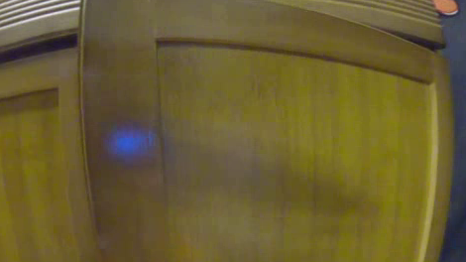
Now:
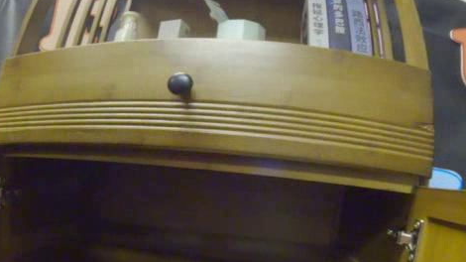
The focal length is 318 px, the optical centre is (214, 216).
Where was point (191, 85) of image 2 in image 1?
out of view
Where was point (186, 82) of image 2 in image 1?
out of view
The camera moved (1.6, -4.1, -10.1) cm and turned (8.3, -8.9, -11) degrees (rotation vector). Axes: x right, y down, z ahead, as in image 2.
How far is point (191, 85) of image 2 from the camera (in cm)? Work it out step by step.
In image 1: out of view, so can't triangulate
Depth ≈ 26.0 cm
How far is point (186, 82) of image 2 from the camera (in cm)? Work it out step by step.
In image 1: out of view, so can't triangulate
Depth ≈ 25.6 cm
